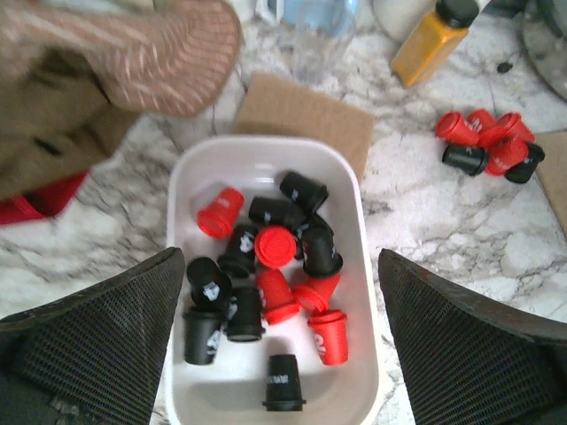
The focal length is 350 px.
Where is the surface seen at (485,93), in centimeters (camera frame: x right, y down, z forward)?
(27.3, -16.3, 46.5)

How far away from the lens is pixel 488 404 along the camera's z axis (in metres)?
0.070

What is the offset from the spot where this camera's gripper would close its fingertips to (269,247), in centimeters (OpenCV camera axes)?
(-0.5, 1.1, 14.8)

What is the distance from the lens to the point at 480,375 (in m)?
0.071

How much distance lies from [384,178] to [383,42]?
199 millimetres

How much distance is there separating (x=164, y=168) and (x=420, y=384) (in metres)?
0.309

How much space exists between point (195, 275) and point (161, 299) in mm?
158

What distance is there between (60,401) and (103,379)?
14mm

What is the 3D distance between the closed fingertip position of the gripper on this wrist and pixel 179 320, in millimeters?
170

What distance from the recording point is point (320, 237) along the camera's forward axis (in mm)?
292

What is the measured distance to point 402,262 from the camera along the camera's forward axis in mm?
121

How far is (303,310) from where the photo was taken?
0.328 metres

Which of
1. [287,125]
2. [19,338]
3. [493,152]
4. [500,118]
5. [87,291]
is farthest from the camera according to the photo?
[500,118]

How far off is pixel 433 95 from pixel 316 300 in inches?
12.51

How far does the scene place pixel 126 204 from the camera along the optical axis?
13.01 inches

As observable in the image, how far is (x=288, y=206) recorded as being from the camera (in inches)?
12.68

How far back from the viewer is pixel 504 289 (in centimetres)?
37.9

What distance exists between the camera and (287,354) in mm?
295

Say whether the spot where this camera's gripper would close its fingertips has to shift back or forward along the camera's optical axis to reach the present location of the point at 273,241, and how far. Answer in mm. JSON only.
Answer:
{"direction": "forward", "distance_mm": 149}

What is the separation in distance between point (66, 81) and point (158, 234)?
151mm

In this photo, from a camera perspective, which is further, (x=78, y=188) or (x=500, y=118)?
(x=500, y=118)

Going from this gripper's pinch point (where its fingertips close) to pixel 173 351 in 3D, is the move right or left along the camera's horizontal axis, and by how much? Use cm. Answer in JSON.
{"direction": "left", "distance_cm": 7.3}

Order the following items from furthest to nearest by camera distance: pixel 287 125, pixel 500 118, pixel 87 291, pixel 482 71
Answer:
pixel 482 71 > pixel 500 118 > pixel 287 125 > pixel 87 291

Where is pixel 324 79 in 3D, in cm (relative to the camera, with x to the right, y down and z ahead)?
(5.0, -16.3, 42.0)

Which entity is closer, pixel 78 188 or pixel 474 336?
pixel 474 336

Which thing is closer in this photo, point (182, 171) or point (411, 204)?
point (182, 171)

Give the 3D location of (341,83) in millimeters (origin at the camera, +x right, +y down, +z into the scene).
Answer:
(71, -160, 424)
